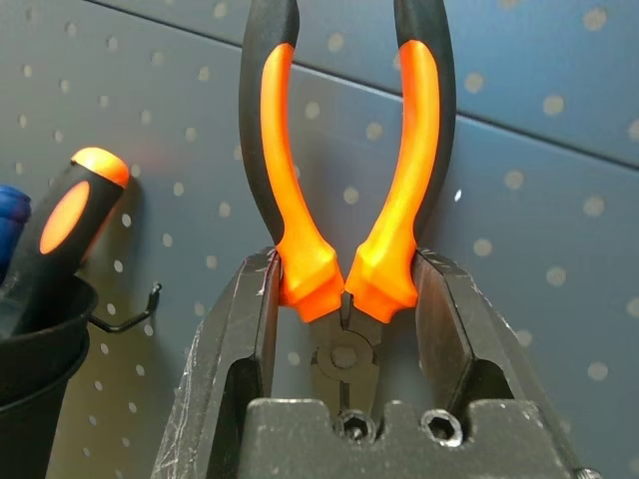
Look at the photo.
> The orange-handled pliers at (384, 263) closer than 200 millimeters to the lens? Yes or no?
Yes.
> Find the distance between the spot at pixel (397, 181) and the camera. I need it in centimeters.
12.3 centimeters.
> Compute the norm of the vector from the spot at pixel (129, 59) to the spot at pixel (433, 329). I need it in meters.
0.170 meters.
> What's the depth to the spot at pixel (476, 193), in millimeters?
132 millimeters.
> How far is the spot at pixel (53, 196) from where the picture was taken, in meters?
0.153 meters.
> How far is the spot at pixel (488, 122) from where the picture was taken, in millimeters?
127 millimeters.
